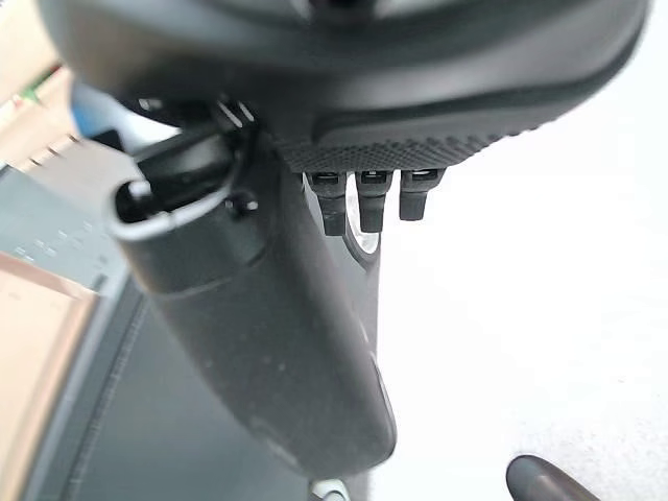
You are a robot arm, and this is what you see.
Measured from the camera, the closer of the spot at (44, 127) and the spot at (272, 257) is the spot at (272, 257).
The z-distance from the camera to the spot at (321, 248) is 7.6 centimeters.
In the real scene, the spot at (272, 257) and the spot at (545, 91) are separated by 5.4 centimeters, point to point.
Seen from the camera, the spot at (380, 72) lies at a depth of 4.6 centimeters.
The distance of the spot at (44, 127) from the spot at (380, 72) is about 54.6 centimeters.
